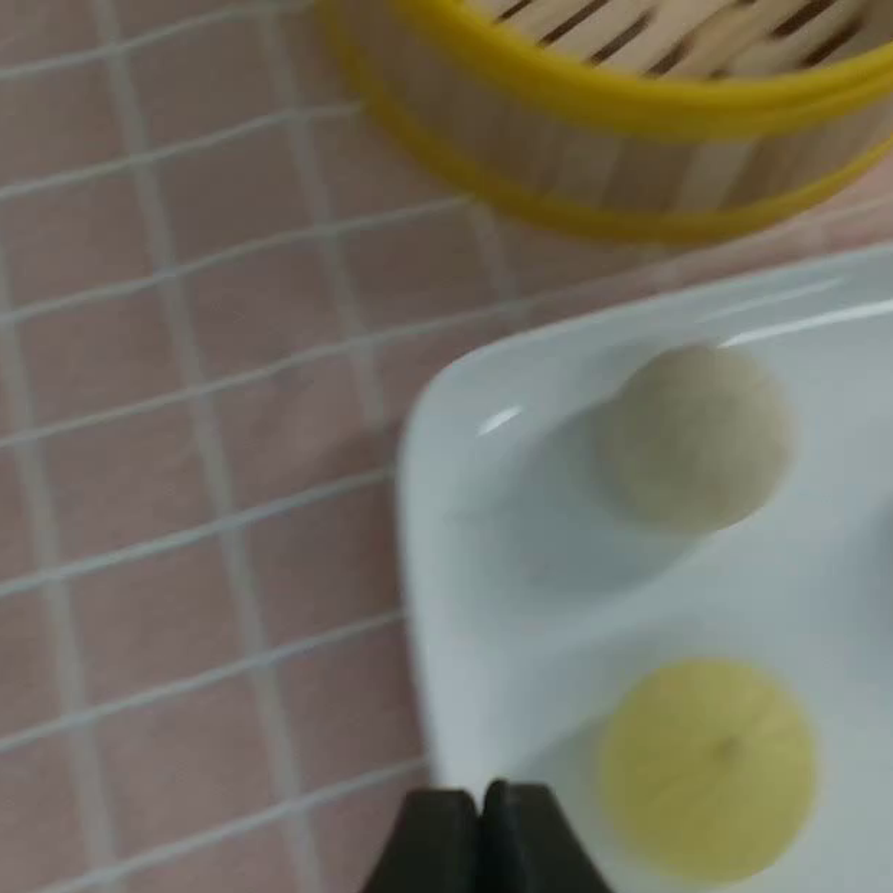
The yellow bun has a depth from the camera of 30.4 centimetres.
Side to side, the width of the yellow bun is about 5.3 centimetres.
